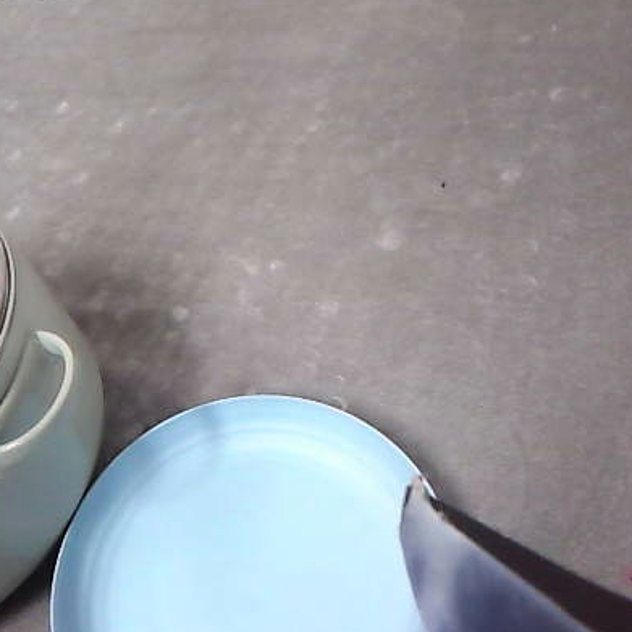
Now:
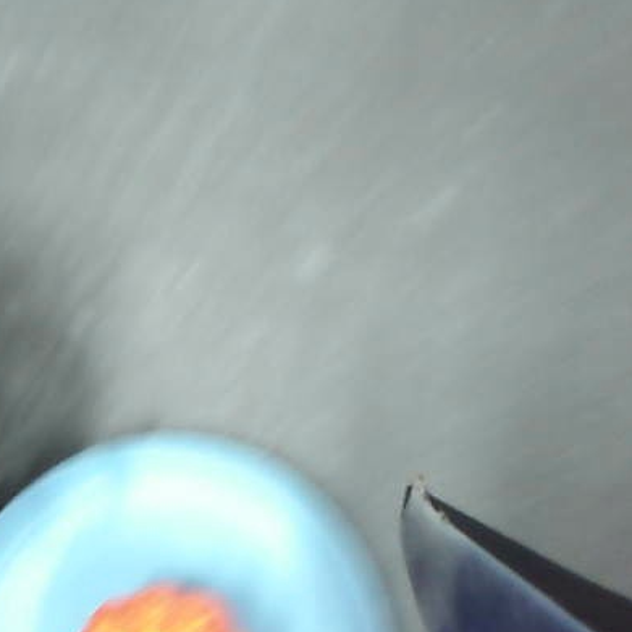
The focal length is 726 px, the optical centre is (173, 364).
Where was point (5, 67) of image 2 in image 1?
[116, 119]
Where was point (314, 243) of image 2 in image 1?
[390, 219]
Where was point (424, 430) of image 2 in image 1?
[501, 372]
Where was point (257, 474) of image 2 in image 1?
[331, 420]
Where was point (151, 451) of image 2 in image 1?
[235, 409]
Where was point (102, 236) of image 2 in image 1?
[197, 242]
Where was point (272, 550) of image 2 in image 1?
[351, 488]
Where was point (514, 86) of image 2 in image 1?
[590, 47]
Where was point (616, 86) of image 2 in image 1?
out of view
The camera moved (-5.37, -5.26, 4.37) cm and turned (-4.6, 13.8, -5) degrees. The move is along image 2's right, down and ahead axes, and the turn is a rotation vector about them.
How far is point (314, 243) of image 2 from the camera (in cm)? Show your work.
Match in image 1: (390, 219)
Lens distortion: small
Corrected for the turn = (390, 219) rotated by (4.6, -13.8, 5) degrees = (225, 176)
Disparity in x = 225 - 314 = -89 px
Pixels from centre = 225 - 173 = 52 px
Depth = (focal length * move right - pixels from centre * move ahead) / disparity = (726 * (-5.37) - 52 * 4.37) / (-89) = (-3898.62 - 227.24) / (-89) = -4125.86 / (-89) = 46.4 cm
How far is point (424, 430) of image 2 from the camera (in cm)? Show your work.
Match in image 1: (501, 372)
Lens distortion: small
Corrected for the turn = (501, 372) rotated by (4.6, -13.8, 5) degrees = (309, 334)
Disparity in x = 309 - 424 = -115 px
Pixels from centre = 309 - 173 = 136 px
Depth = (focal length * move right - pixels from centre * move ahead) / disparity = (726 * (-5.37) - 136 * 4.37) / (-115) = (-3898.62 - 594.32) / (-115) = -4492.94 / (-115) = 39.1 cm
